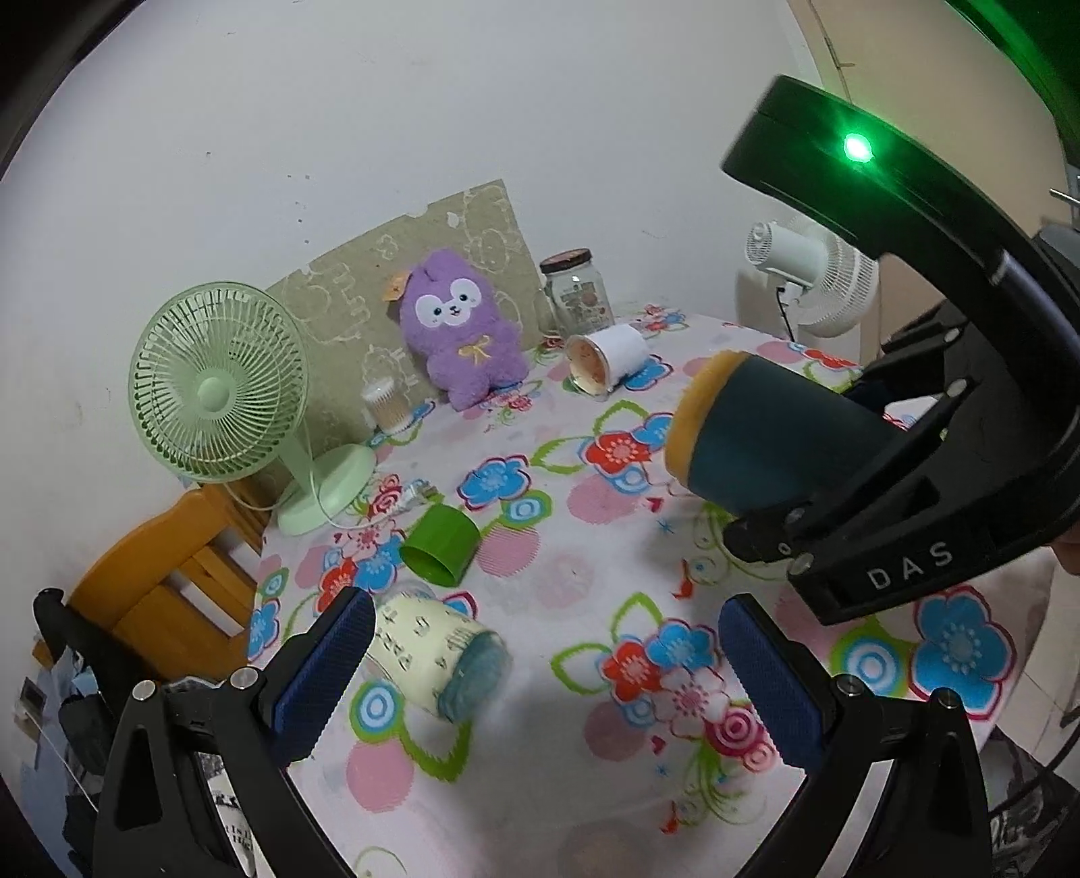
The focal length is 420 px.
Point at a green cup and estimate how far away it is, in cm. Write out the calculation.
Position in the image: (443, 544)
Edge pixels: (412, 526), (471, 563)
Size in pixels = sqrt((471 - 412)^2 + (563 - 526)^2) = 70 px
Physical size: about 5.3 cm
Depth = focal length * physical size / size in pixels = 420 * 5.3 / 70 = 31.8 cm
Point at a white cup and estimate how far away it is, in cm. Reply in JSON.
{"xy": [608, 358], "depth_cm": 42.2}
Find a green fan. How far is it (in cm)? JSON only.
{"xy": [223, 385], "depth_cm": 30.9}
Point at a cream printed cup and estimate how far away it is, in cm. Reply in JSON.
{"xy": [433, 662], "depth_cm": 19.3}
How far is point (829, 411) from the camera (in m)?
0.122
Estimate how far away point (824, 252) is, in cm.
58.4
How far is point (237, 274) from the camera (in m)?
0.416
